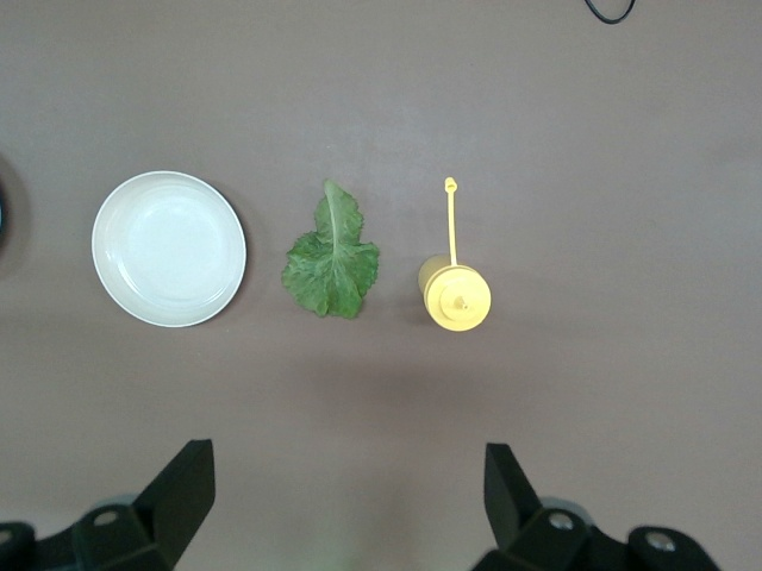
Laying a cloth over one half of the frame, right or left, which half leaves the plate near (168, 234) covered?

left

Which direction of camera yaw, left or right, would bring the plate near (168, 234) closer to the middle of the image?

left

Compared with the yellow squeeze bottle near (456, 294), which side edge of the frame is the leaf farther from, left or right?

right

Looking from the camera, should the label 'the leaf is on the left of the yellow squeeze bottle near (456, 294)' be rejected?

no

